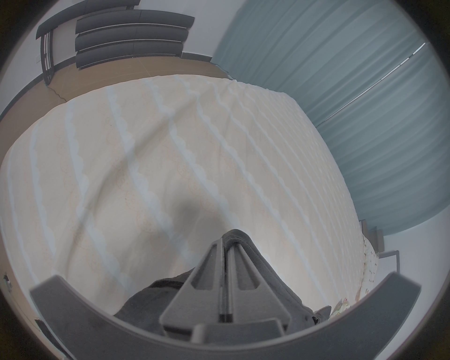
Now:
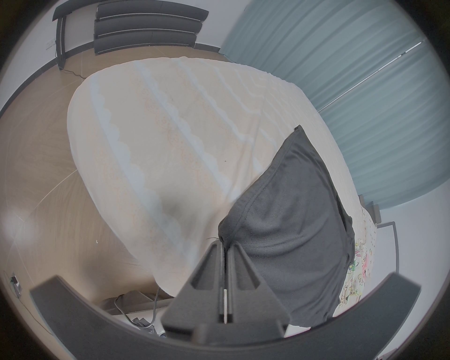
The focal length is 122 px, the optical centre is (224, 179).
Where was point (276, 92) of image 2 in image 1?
[222, 110]
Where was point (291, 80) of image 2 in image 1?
[286, 90]
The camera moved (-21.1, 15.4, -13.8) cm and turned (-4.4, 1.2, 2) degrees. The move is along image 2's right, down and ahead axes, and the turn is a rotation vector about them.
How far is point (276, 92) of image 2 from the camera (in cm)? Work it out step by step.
Match in image 1: (222, 110)
Lens distortion: too large to triangulate
Depth ≈ 37.7 cm
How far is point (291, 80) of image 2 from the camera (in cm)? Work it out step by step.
Match in image 1: (286, 90)
Lens distortion: too large to triangulate
Depth ≈ 108.1 cm
